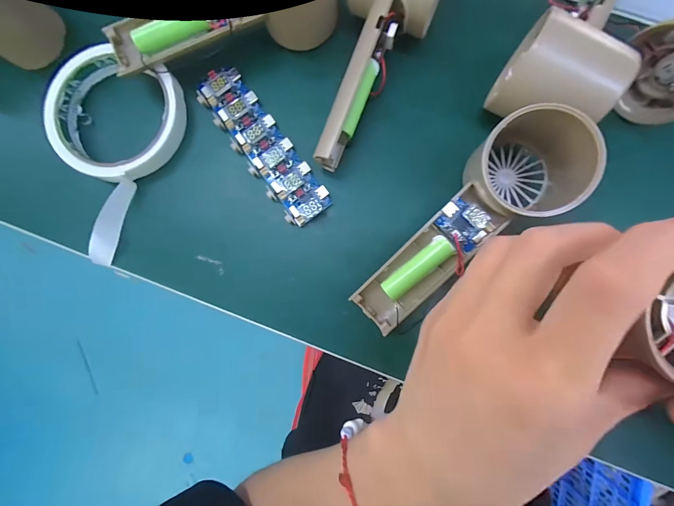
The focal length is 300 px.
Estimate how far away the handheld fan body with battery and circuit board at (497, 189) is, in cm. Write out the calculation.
Edge pixels: (349, 298), (600, 129)
Physical size ≈ 18.6 cm
Size in the image = √((600 - 349)² + (298 - 129)²) = 303 px
Distance from the camera = focal length × physical size / size in the image = 300 × 18.6 / 303 = 18.4 cm
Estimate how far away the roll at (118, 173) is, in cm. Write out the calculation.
Edge pixels: (109, 43), (109, 265)
Physical size ≈ 16.2 cm
Size in the image = 265 - 43 = 222 px
Distance from the camera = focal length × physical size / size in the image = 300 × 16.2 / 222 = 21.9 cm
